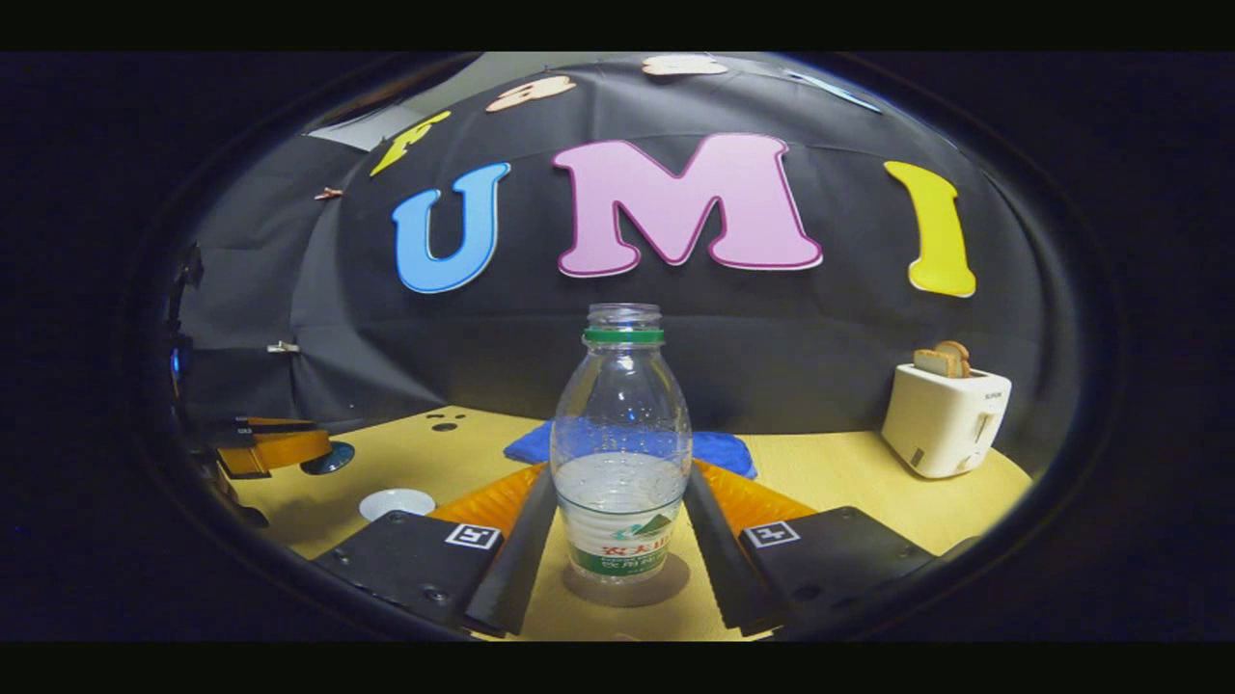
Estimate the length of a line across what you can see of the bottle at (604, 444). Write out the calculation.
Actual span ≈ 5.8 cm
Endpoints: (550, 444), (692, 444)
Apparent span = 692 - 550 = 142 px
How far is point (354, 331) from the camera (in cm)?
54.5
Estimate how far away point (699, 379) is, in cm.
55.4
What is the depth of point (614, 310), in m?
0.12
